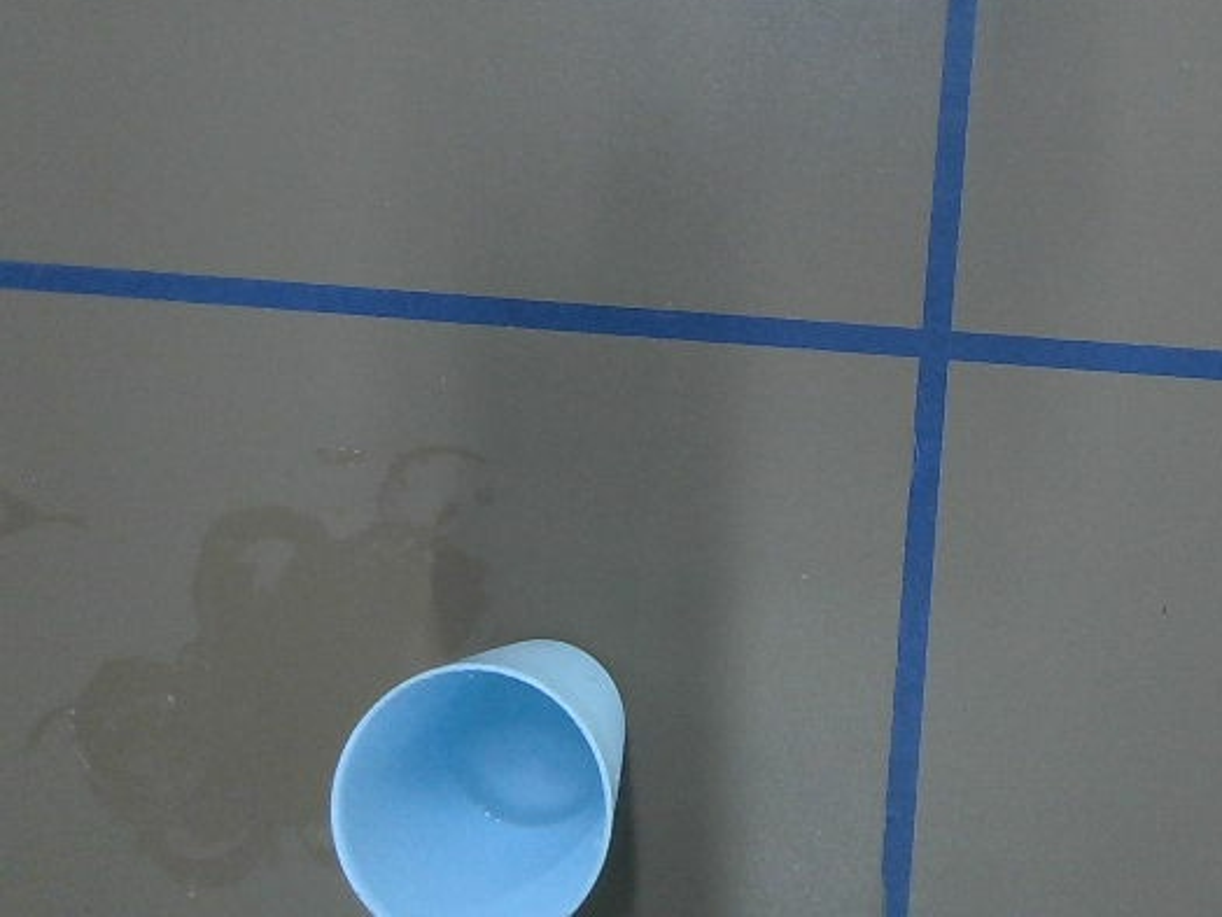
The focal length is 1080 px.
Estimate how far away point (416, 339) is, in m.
0.38
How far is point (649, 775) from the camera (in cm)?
37.1
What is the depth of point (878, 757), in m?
0.37
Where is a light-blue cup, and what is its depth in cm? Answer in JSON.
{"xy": [479, 792], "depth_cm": 35.8}
